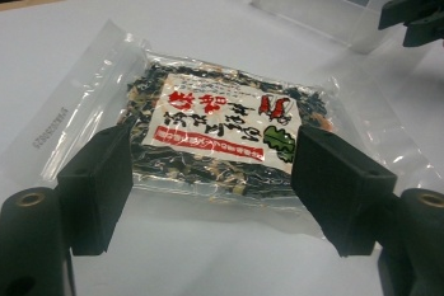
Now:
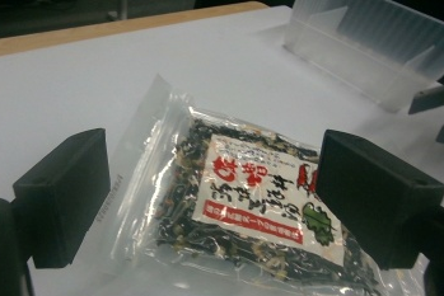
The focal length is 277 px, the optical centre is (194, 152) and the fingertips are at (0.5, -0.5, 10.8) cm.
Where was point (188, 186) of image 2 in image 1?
[140, 116]
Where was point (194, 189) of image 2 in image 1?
[146, 119]
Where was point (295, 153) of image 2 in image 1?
[258, 86]
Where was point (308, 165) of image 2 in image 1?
[271, 96]
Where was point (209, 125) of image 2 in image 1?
[166, 65]
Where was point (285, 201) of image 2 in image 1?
[245, 125]
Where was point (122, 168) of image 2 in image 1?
[68, 102]
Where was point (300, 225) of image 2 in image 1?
[261, 145]
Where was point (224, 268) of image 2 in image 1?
[178, 187]
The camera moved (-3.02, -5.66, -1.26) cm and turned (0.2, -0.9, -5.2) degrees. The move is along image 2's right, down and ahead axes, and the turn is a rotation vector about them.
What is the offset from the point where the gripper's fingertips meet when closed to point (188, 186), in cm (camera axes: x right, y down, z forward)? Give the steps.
Same point in image 1: (140, 116)
Lens distortion: small
With the camera's turn undone = (140, 116) rotated by (-0.2, 0.9, 5.2) degrees = (148, 113)
Parallax in y = 113 - 186 = -73 px
Pixels from centre = 113 - 152 = -39 px
Depth = (focal length * move down - pixels from centre * move ahead) / parallax = (277 * (-5.66) - (-39) * (-1.26)) / (-73) = (-1567.82 - 49.14) / (-73) = -1616.96 / (-73) = 22.2 cm
Right of the camera = (x - centre x) * depth / focal length = (188 - 194) * 22.2 / 277 = -0.5 cm
Down from the camera = (y - centre y) * depth / focal length = (186 - 152) * 22.2 / 277 = 2.7 cm
Offset = (right, down, depth) - fingertips = (-0.5, 2.7, 22.2) - (0.5, -0.5, 10.8) = (-1.0, 3.2, 11.4) cm
Between the fingers? no
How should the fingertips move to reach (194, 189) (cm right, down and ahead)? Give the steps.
Same point in image 1: (146, 119)
Lens distortion: small
With the camera's turn undone = (146, 119) rotated by (-0.2, 0.9, 5.2) degrees = (154, 116)
Parallax in y = 116 - 189 = -73 px
Pixels from centre = 116 - 152 = -36 px
Depth = (focal length * move down - pixels from centre * move ahead) / parallax = (277 * (-5.66) - (-36) * (-1.26)) / (-73) = (-1567.82 - 45.36) / (-73) = -1613.18 / (-73) = 22.1 cm
Right of the camera = (x - centre x) * depth / focal length = (194 - 194) * 22.1 / 277 = 0.0 cm
Down from the camera = (y - centre y) * depth / focal length = (189 - 152) * 22.1 / 277 = 3.0 cm
Offset = (right, down, depth) - fingertips = (0.0, 3.0, 22.1) - (0.5, -0.5, 10.8) = (-0.5, 3.5, 11.3) cm
Between the fingers? no
